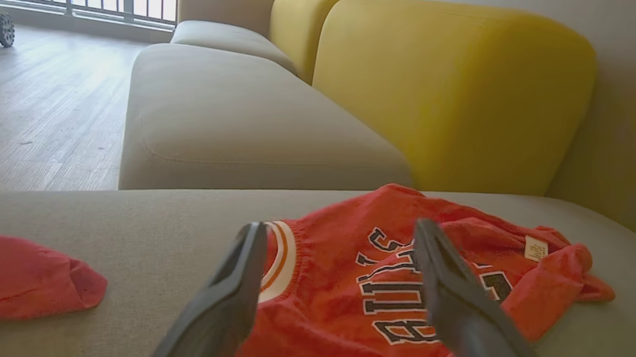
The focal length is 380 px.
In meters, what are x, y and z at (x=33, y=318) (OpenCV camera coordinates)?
(-0.183, 0.090, 0.242)

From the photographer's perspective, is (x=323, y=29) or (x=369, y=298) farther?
(x=323, y=29)

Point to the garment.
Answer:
(337,337)

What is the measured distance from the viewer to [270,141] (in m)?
0.703

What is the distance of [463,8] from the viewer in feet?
2.641

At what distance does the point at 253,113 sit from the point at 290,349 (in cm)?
64.3

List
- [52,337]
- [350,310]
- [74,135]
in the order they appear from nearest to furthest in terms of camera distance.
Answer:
[52,337] → [350,310] → [74,135]

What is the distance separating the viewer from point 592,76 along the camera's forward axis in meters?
0.709

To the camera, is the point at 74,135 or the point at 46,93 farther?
the point at 46,93

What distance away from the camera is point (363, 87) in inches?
43.96

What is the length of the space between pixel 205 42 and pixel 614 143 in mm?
1544

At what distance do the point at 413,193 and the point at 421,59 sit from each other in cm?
52.3

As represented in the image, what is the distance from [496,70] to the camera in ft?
2.264

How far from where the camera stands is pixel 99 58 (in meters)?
2.248

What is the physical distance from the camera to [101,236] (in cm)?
33.4

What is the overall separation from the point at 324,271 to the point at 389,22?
0.898m

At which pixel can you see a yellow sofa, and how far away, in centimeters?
(452, 76), 74.9 centimeters

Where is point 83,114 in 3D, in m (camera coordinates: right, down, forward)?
(-0.916, -0.253, 1.478)

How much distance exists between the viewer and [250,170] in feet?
2.173
